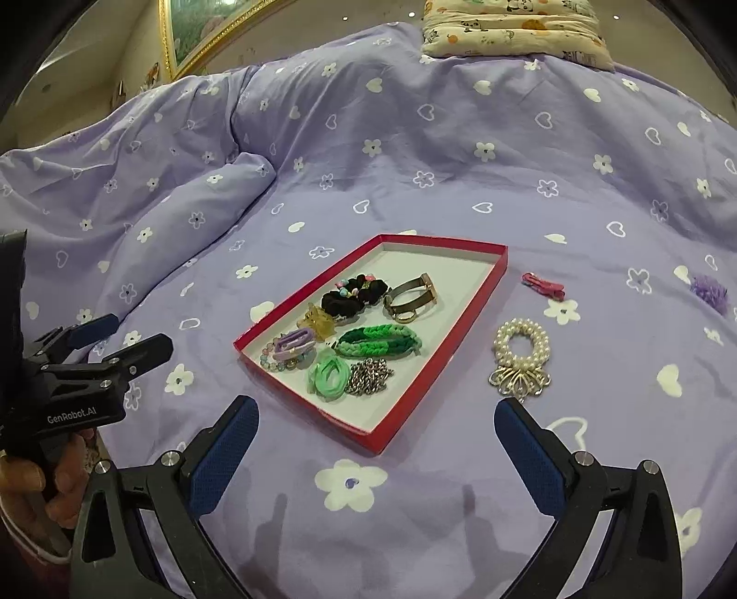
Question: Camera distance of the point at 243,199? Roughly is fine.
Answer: ~0.67 m

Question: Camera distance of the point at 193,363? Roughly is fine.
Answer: ~0.29 m

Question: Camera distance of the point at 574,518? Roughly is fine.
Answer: ~0.04 m

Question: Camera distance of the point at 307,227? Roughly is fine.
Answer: ~0.55 m

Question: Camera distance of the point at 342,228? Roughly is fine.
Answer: ~0.51 m

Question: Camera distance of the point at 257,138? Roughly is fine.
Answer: ~0.69 m

